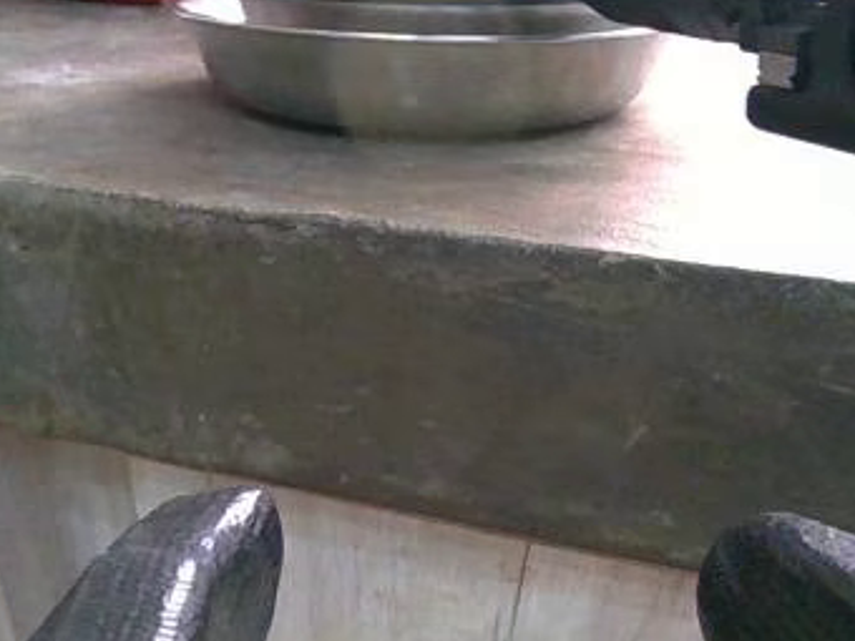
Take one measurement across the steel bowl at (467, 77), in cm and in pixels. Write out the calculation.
Physical span ≈ 13.2 cm
Edge pixels: (202, 51), (635, 94)
Span in pixels = sqrt((635 - 202)^2 + (94 - 51)^2) = 435 px
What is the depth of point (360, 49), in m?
0.269
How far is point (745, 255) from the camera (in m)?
0.217
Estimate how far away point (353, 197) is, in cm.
25.1
